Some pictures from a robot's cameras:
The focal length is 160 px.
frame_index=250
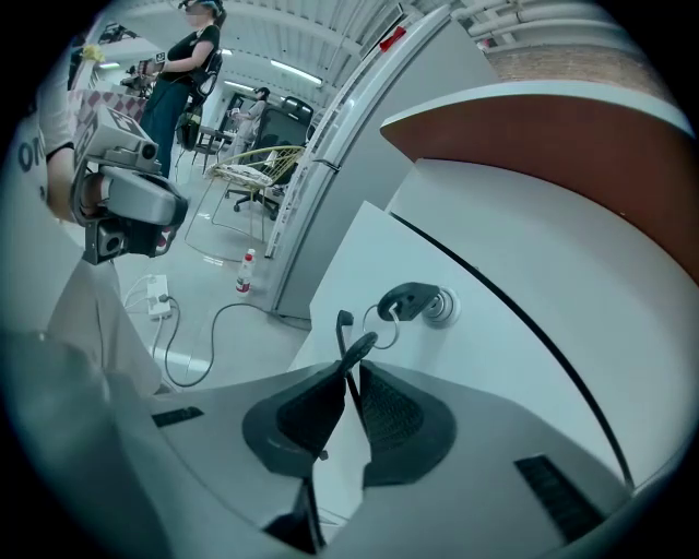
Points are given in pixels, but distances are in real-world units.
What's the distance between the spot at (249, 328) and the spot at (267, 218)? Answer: 137.7 centimetres
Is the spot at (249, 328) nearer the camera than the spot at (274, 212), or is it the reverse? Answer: the spot at (249, 328)
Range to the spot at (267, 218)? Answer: 158.6 centimetres
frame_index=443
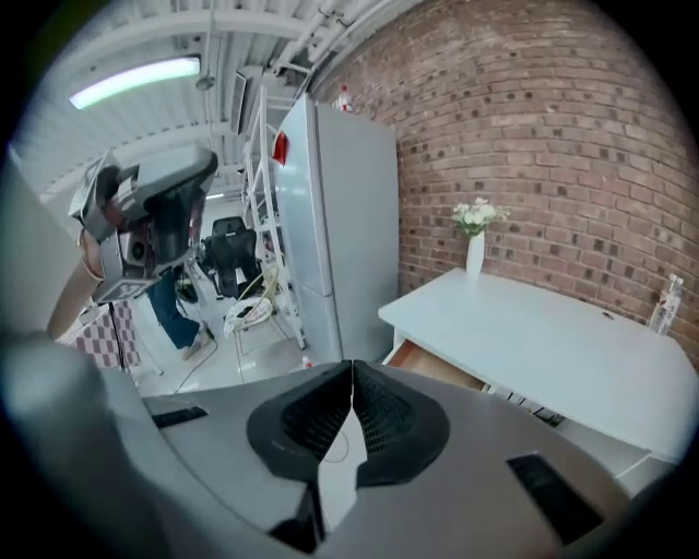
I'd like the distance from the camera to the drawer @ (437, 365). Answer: 50.4 centimetres
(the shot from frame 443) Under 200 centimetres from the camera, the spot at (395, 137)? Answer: yes
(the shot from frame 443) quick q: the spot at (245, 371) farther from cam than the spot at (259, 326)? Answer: no
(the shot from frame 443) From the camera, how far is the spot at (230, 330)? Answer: 85.7 centimetres
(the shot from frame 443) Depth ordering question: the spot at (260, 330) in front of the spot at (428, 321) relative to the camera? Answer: no
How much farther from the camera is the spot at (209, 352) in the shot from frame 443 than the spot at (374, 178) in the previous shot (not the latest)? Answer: 77.9 centimetres
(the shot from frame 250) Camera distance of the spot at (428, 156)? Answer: 14.8 centimetres
